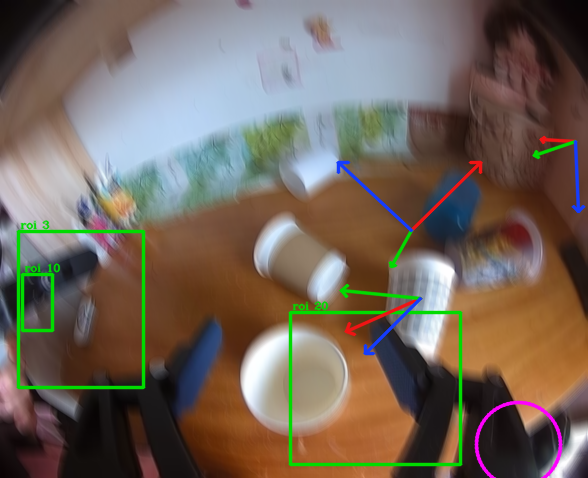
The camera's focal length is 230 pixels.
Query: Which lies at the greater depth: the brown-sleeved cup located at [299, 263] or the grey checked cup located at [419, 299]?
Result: That's the brown-sleeved cup.
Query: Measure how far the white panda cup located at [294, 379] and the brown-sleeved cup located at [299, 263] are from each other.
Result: Around 0.116 meters, point to point.
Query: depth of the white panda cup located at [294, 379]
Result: Somewhere near 0.204 meters.
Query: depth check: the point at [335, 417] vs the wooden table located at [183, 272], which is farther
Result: The wooden table located at [183, 272] is more distant.
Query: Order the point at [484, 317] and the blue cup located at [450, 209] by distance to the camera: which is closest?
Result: That's the point at [484, 317].
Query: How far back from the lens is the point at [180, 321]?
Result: Looks like 0.274 meters.
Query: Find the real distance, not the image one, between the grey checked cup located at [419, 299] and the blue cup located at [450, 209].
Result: My estimate is 0.141 meters.
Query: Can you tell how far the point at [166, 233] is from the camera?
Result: 0.406 meters.
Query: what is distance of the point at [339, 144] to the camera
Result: Somewhere near 0.426 meters.
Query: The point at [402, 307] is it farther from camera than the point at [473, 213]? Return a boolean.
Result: false
